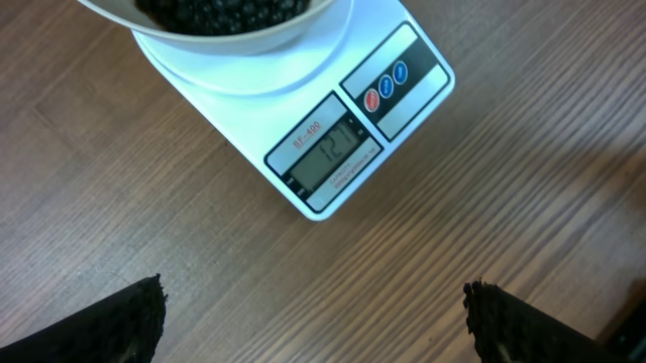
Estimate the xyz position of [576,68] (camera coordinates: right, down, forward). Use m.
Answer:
(0.213, -0.097, 0.273)

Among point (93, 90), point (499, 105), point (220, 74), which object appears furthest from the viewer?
point (499, 105)

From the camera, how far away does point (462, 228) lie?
0.264 metres

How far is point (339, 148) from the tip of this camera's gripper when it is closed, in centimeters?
14.5

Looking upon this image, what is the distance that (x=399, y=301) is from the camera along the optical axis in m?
0.259

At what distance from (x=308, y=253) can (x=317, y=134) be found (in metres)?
0.090

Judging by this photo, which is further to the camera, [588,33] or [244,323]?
[588,33]

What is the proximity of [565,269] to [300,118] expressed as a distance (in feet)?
0.851

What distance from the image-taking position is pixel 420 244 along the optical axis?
259 mm

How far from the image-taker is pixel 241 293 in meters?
0.241

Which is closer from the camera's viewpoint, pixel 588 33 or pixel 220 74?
pixel 220 74

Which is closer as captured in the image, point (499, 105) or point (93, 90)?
point (93, 90)

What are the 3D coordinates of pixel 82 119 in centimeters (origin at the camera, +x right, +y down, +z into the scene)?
(-16.6, -4.3, 22.2)

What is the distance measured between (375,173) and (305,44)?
0.106 m

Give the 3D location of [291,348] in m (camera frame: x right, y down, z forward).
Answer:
(-0.025, 0.126, 0.248)

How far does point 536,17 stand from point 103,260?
38.2 centimetres

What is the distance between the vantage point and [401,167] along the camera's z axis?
255 millimetres

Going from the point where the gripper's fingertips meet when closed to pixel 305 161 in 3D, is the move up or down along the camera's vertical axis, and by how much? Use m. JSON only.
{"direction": "up", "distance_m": 0.048}

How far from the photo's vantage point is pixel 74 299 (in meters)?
0.226

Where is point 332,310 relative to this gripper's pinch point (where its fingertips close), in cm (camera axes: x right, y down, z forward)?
(0.7, 6.4, 15.6)

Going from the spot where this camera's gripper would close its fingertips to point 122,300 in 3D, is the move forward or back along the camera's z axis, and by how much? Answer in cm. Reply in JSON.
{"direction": "back", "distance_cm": 2.0}

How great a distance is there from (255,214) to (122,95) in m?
0.124

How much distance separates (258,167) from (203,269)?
8.8 centimetres

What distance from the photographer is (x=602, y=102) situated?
0.278m

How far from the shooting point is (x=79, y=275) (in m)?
0.226

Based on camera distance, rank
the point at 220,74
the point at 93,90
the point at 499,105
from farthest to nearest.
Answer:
the point at 499,105 → the point at 93,90 → the point at 220,74

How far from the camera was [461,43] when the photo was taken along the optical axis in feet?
0.847
